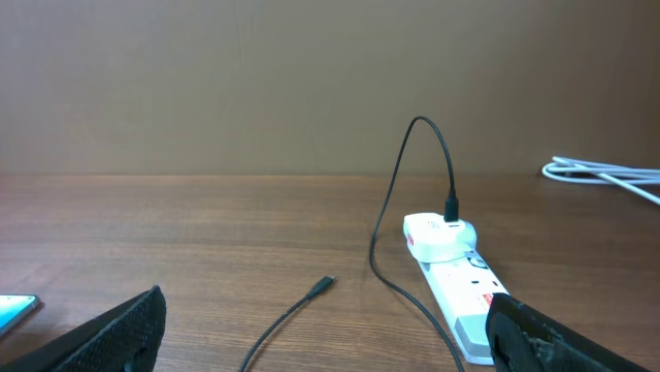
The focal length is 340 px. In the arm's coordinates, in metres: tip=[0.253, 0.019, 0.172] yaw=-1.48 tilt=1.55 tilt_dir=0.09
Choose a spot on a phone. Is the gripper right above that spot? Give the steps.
Phone: pixel (26, 304)
Going straight down, the gripper lands: below the picture
Gap right in the picture ~ -0.323 m
Gap up in the picture ~ 0.187 m
Picture right, in the arm's axes = (cos(yaw), sin(yaw)) = (cos(-1.48), sin(-1.48)) = (0.091, -0.996)
Picture up, in the arm's axes = (-sin(yaw), cos(yaw)) = (0.996, 0.091)
Move = gap right * picture right + gap up * picture up = -0.323 * (0.091, -0.996) + 0.187 * (0.996, 0.091) = (0.157, 0.339) m
Goal = tip + move = (0.253, 0.019) + (0.157, 0.339) = (0.410, 0.358) m
Distance to move = sqrt(0.157**2 + 0.339**2) = 0.374 m
Lined up (within 0.02 m)? 0.374 >= 0.02, so no
